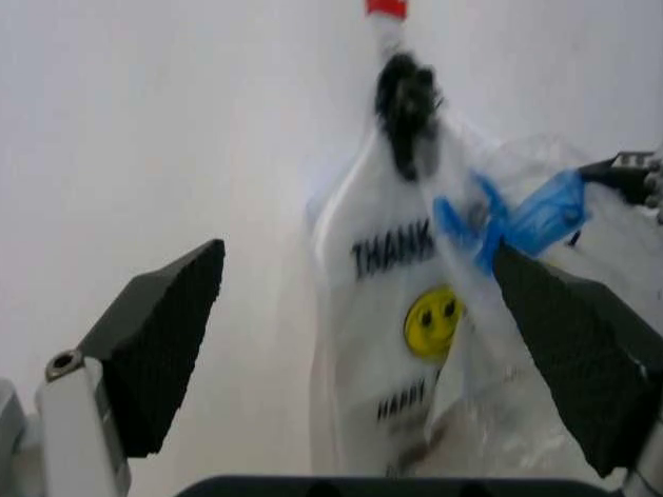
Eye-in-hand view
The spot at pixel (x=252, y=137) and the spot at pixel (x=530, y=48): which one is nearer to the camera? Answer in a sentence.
Pretty sure it's the spot at pixel (x=252, y=137).
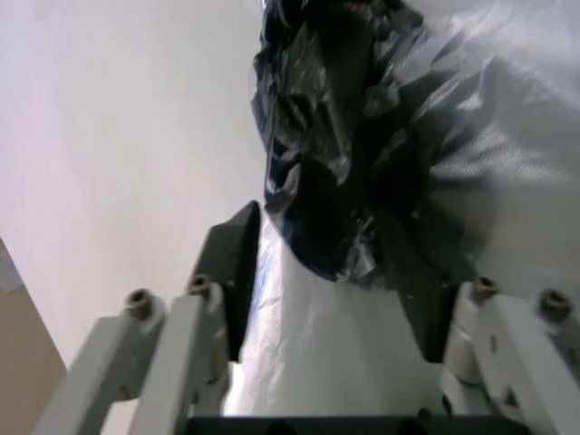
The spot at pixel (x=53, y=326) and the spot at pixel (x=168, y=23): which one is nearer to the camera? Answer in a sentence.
Pretty sure it's the spot at pixel (x=168, y=23).
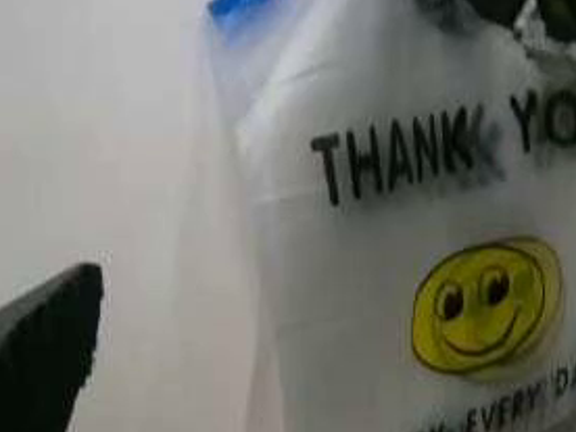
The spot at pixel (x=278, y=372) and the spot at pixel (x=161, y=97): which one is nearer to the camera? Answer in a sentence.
Pretty sure it's the spot at pixel (x=278, y=372).
